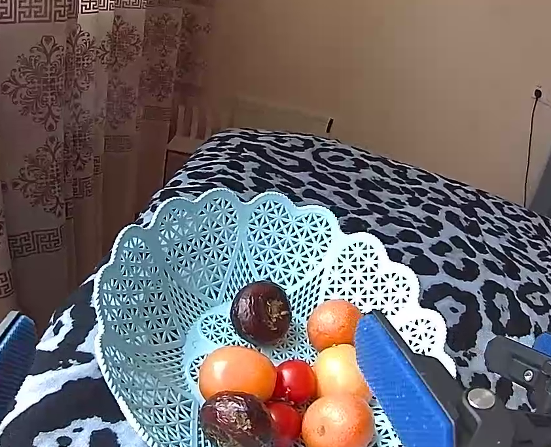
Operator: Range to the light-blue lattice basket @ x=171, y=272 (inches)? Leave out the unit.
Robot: 10.0
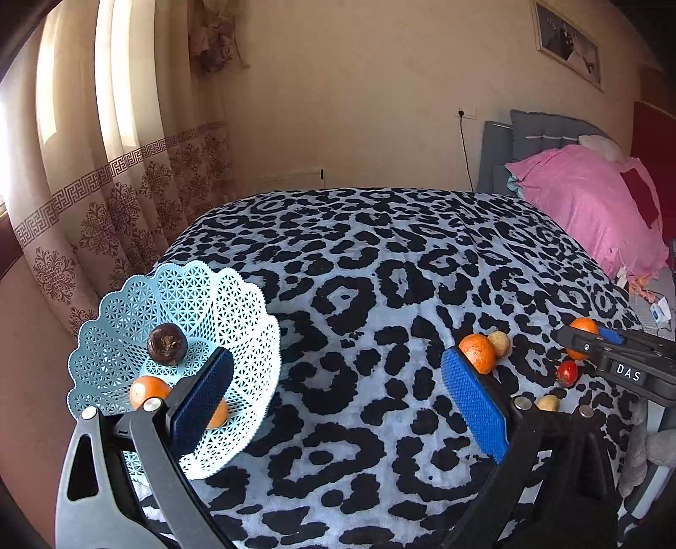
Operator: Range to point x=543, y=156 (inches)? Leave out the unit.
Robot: 44.9
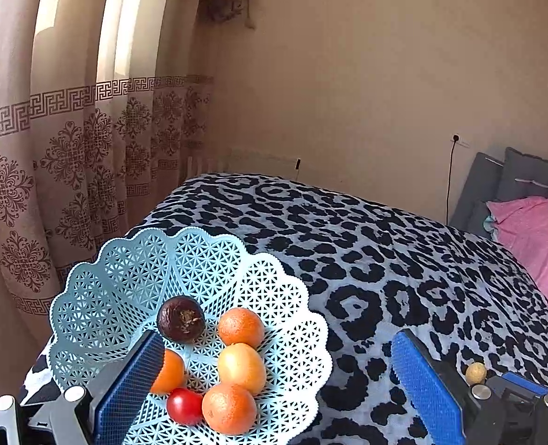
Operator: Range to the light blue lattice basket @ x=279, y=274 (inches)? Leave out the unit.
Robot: 10.5
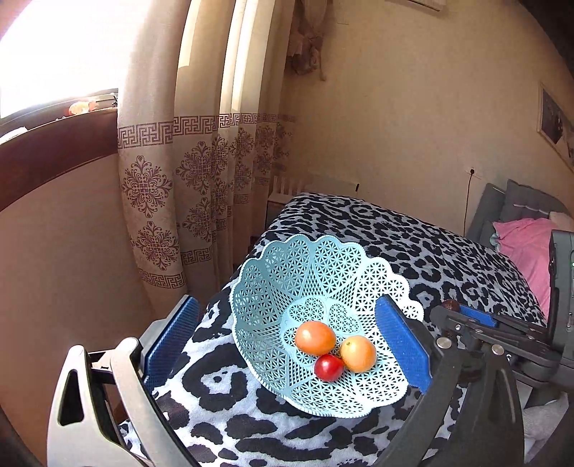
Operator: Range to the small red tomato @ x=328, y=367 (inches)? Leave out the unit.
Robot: 7.2
